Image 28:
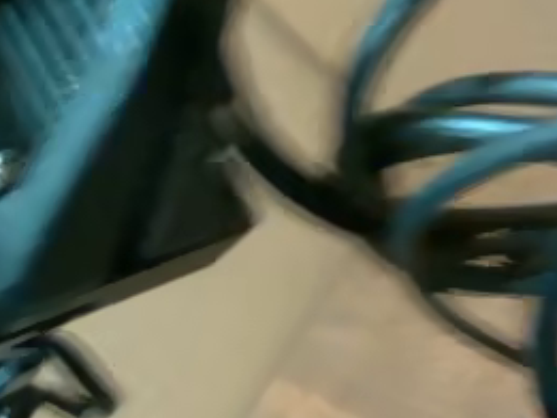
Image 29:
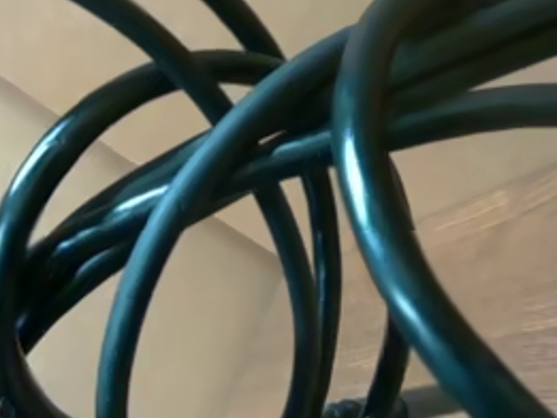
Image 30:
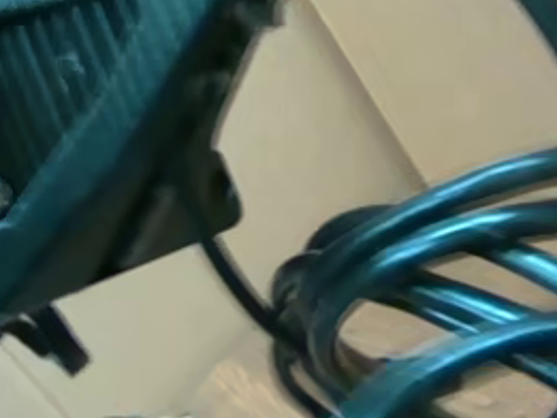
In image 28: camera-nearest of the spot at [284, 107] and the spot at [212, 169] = The spot at [212, 169].
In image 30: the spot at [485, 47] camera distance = 72.5 cm.
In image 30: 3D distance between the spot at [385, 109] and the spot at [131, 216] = 89.4 cm.
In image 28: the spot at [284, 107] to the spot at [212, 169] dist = 89.4 cm.
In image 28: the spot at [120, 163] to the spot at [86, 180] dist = 0.6 cm.
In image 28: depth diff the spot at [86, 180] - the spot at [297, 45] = -89.8 cm.
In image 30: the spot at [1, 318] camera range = 12.5 cm.
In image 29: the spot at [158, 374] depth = 98.6 cm.
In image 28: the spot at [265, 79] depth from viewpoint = 100.9 cm.
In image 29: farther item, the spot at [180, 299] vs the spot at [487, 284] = The spot at [180, 299].
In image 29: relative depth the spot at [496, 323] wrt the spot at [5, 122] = -40.7 cm.
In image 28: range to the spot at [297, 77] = 102.1 cm.
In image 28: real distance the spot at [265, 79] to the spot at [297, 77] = 4.9 cm.
